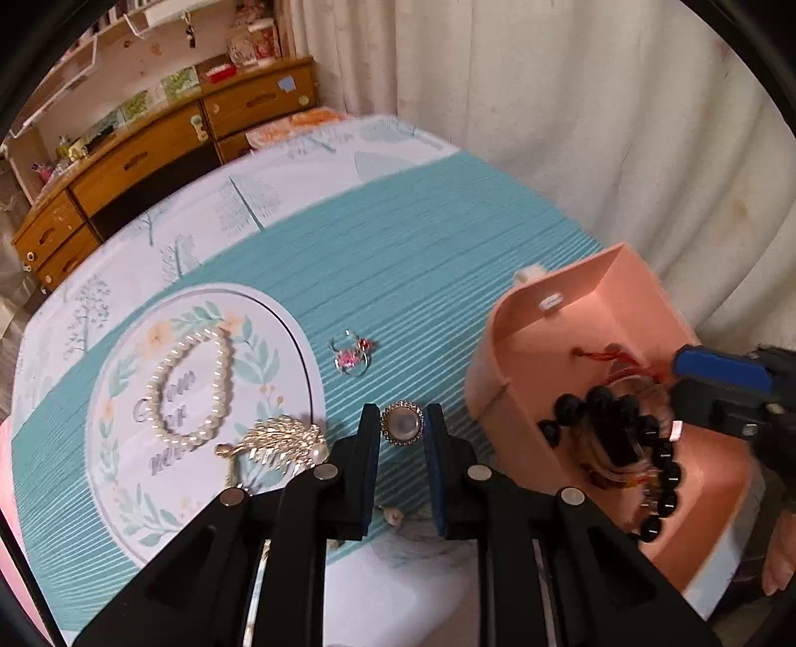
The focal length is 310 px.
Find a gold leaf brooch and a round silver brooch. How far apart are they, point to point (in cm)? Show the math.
Gold leaf brooch: at (279, 441), depth ≈ 13.3 cm
Round silver brooch: at (402, 424), depth ≈ 12.5 cm
Gap in the image plane ≈ 6.0 cm
Depth gap = 13.3 − 12.5 = 0.8 cm
Distance = √(gap in the image plane² + depth gap²) = √(6.0² + 0.8²) = 6.1 cm
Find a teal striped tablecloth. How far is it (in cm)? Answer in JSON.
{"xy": [408, 259], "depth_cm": 20.2}
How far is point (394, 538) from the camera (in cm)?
11.8
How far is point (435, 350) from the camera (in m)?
0.167
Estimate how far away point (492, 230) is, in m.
0.218
